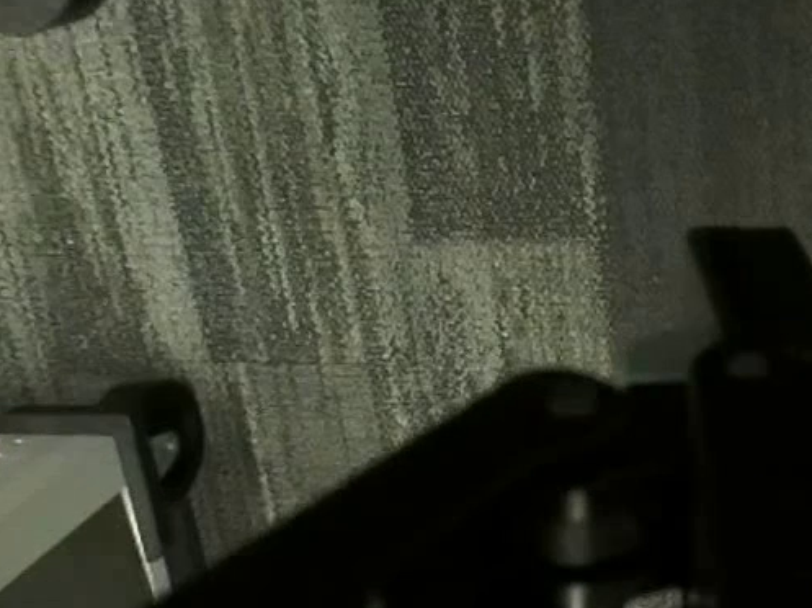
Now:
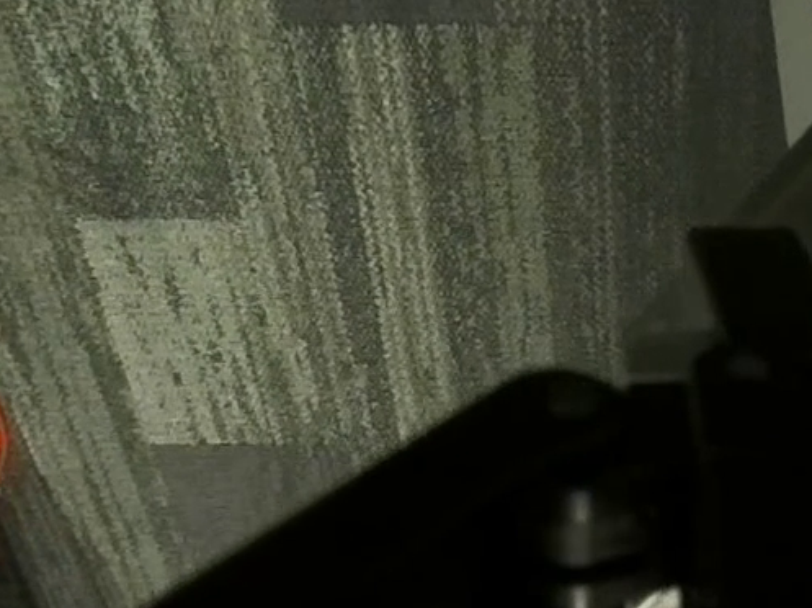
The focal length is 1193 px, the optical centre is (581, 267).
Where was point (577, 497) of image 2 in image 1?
on the gripper
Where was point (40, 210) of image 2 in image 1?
hidden
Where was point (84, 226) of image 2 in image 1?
hidden
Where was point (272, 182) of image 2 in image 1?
hidden
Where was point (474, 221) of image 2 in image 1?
hidden
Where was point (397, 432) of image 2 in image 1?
out of view
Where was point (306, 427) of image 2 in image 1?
out of view
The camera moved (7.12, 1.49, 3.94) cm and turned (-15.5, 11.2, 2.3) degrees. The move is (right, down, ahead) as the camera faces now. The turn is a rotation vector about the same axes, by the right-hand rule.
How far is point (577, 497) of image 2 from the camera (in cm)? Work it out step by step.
Match in image 1: it moves with the camera, so can't triangulate
Depth: about 11.8 cm
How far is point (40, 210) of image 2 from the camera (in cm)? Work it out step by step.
Match in image 1: hidden, so can't triangulate
Depth: about 111.4 cm
